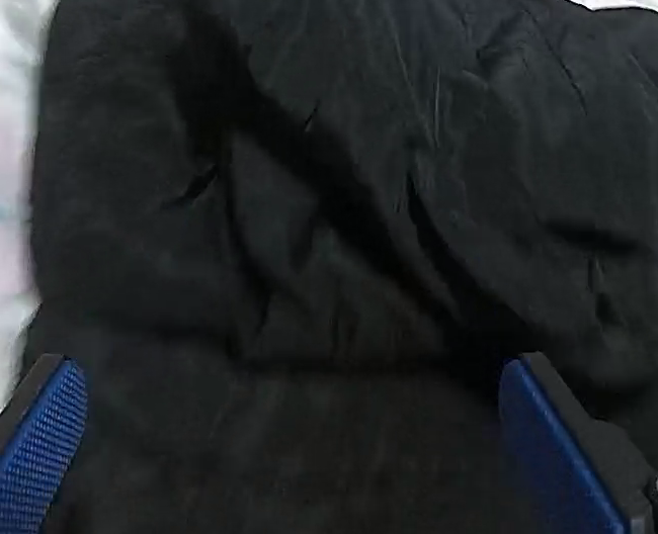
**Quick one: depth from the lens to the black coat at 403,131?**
22.3 centimetres

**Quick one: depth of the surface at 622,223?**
24.5 centimetres

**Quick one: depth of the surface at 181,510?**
19.1 centimetres

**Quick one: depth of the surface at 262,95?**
21.3 centimetres

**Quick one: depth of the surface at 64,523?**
17.4 centimetres

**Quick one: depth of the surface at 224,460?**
20.4 centimetres

